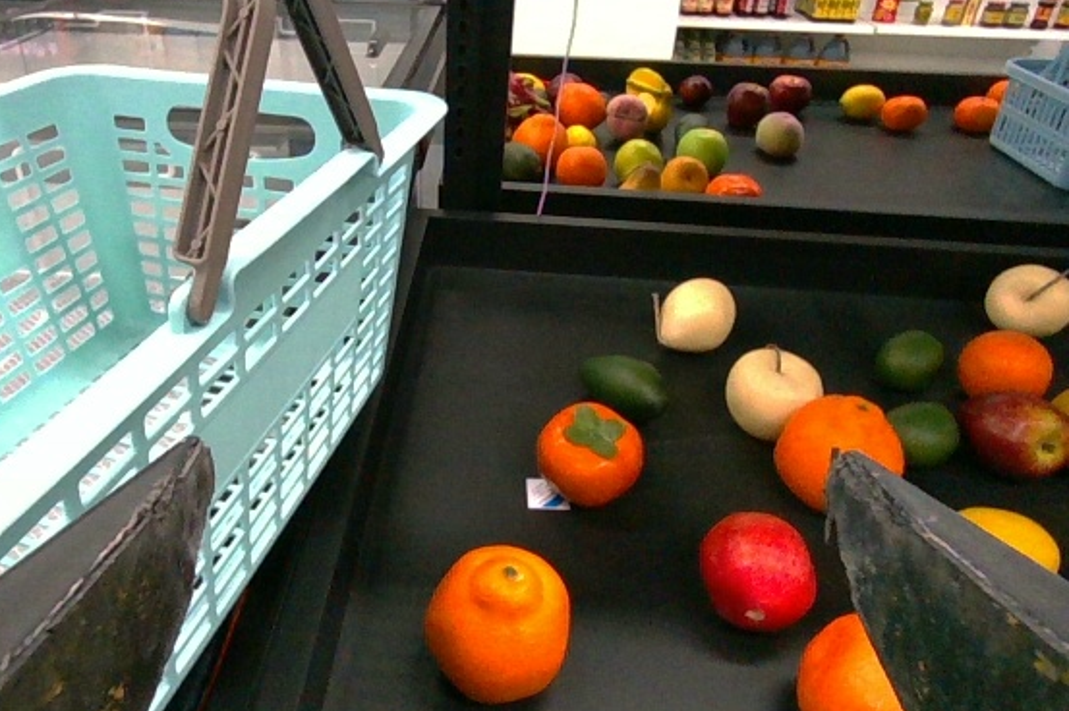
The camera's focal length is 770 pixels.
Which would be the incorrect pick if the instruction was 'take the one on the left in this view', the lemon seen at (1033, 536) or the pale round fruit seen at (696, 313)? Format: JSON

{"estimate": "the lemon"}

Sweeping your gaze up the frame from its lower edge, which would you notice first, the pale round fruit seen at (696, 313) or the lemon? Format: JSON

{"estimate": "the lemon"}

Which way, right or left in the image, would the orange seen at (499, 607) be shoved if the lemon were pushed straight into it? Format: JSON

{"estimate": "left"}

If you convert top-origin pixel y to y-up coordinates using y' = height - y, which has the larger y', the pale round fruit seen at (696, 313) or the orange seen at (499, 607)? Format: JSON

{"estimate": "the pale round fruit"}

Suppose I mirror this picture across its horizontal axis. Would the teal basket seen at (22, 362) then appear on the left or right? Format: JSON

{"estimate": "left"}

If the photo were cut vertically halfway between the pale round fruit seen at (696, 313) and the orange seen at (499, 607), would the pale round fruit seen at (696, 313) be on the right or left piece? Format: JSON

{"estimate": "right"}

